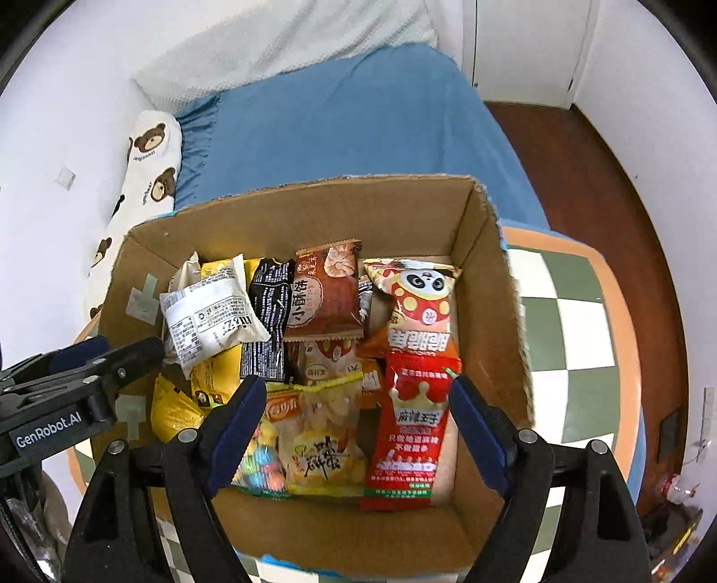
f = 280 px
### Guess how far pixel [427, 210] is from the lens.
about 19.5 cm

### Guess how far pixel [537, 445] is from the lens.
about 6.5 cm

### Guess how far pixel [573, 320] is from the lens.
about 21.8 cm

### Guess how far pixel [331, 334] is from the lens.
about 20.4 cm

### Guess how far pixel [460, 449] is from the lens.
about 19.3 cm

